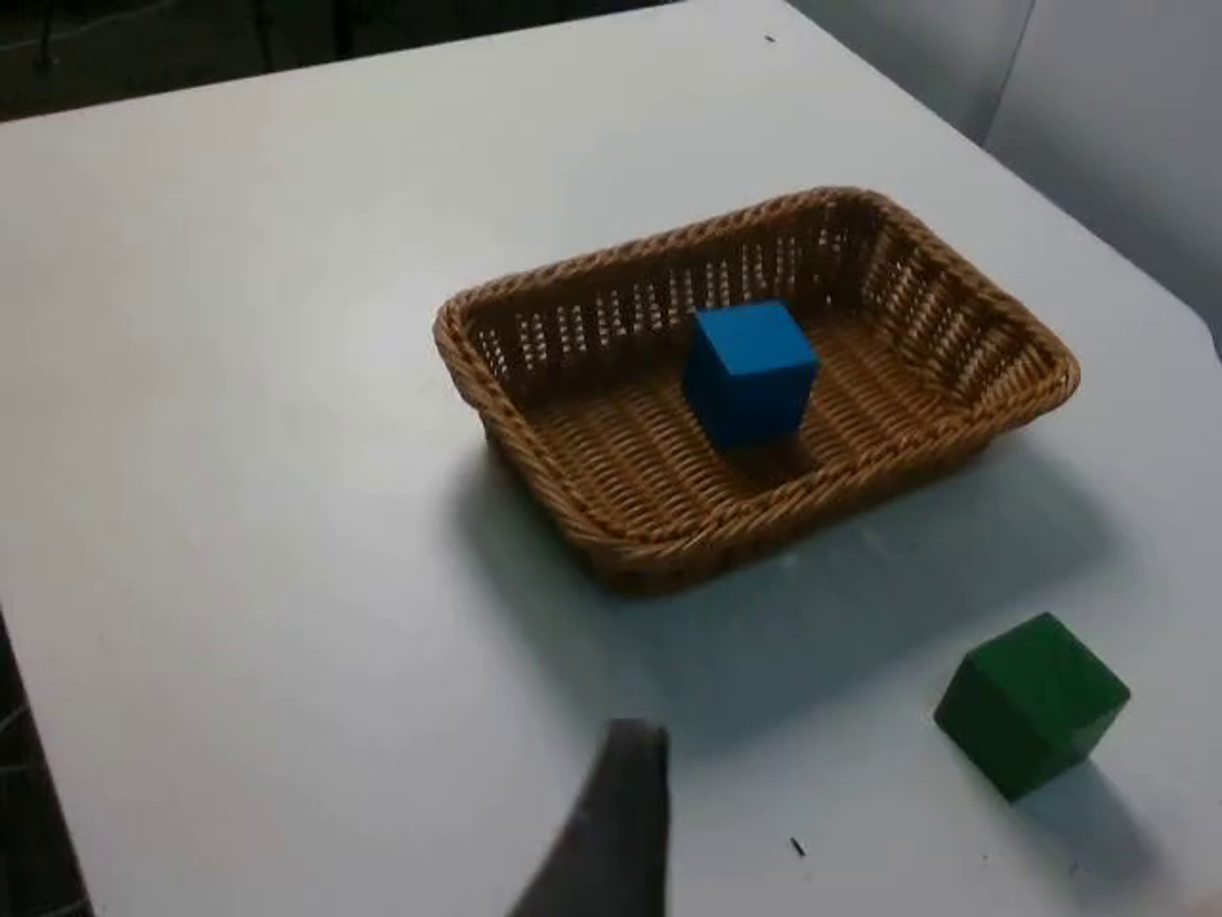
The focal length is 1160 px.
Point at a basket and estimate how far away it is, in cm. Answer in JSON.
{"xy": [573, 505], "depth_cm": 49.4}
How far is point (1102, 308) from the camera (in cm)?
74.8
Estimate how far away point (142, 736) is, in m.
0.476
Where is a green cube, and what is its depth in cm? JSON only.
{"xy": [1032, 702], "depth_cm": 46.9}
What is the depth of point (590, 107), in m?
0.852
